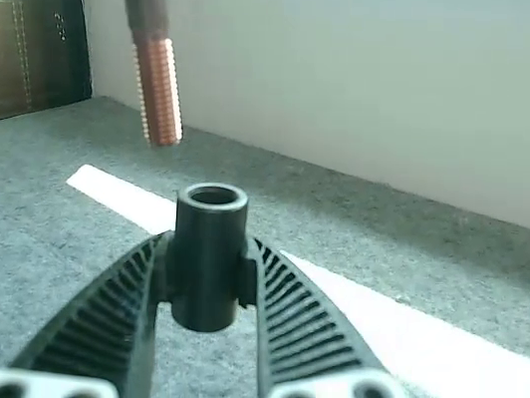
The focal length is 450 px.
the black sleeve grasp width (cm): 1.9
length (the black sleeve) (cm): 3.9
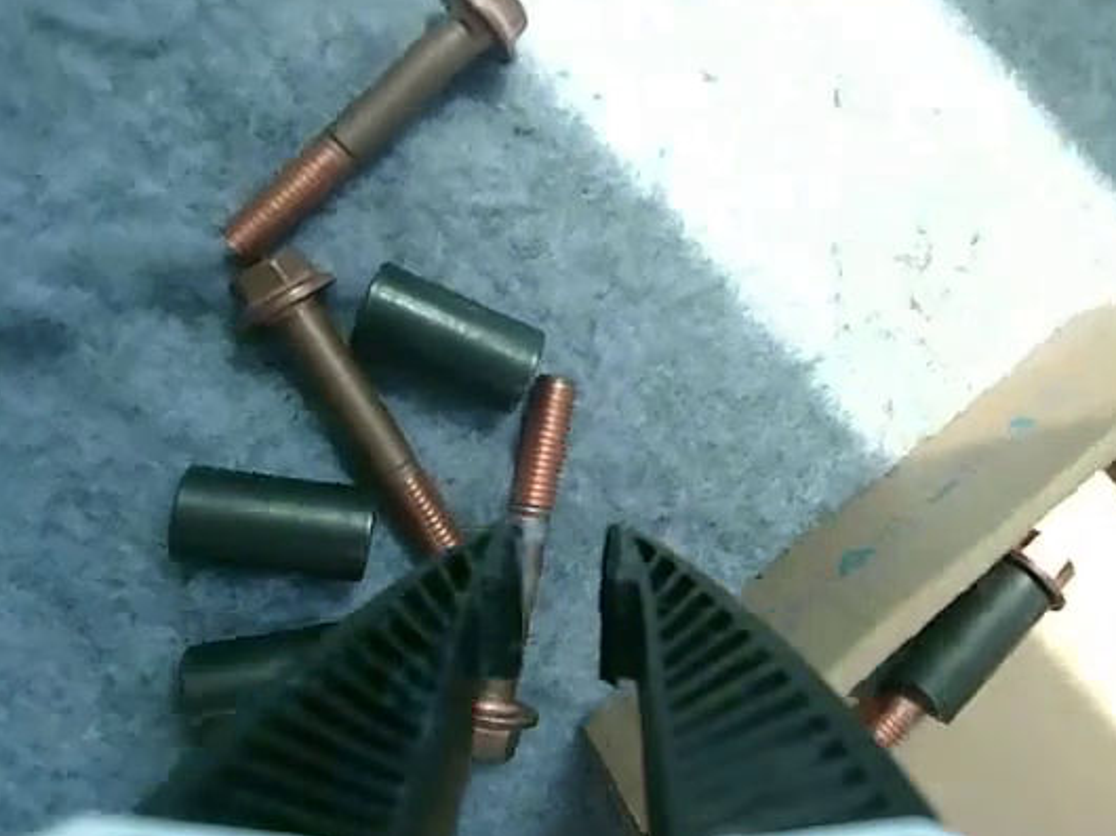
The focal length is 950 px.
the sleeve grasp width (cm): 1.7
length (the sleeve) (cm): 3.4
